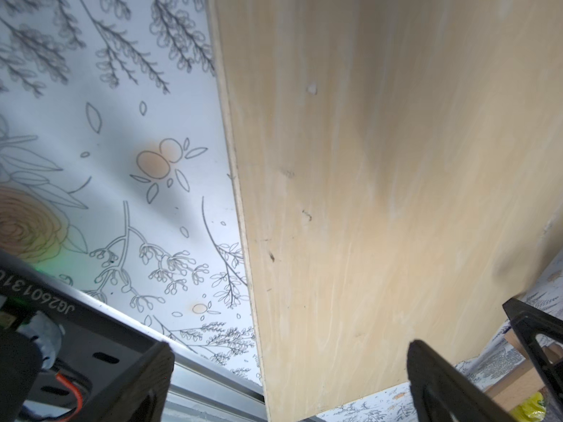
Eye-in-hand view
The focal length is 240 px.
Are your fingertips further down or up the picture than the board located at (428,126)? In the picture, the fingertips appear further down.
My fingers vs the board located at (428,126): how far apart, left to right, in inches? From here, 2.8 in right.
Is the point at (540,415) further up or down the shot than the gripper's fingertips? The point at (540,415) is further down in the shot.
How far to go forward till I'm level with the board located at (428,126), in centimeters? Close to 6.7 cm.
